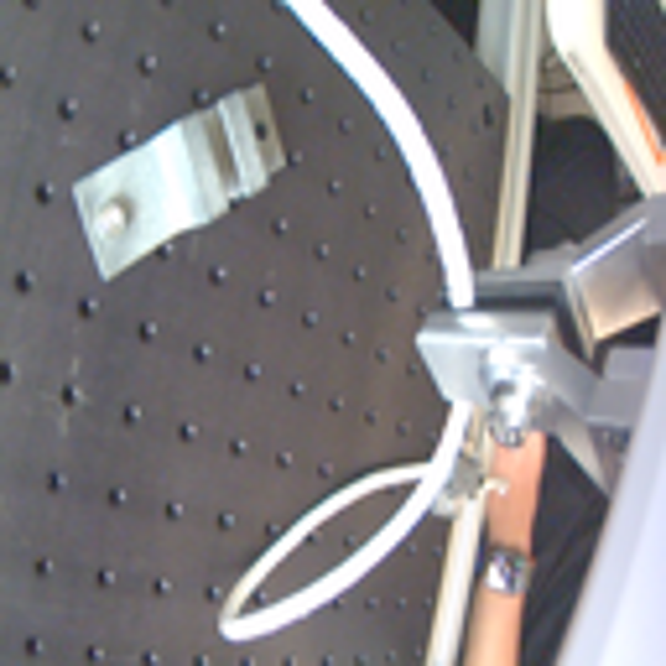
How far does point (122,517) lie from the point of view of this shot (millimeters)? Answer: 194
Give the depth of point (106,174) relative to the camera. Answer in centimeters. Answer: 18
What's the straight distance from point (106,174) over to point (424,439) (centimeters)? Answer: 20
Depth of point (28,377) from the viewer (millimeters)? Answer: 171
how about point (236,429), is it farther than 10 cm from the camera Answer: Yes.
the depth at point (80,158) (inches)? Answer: 7
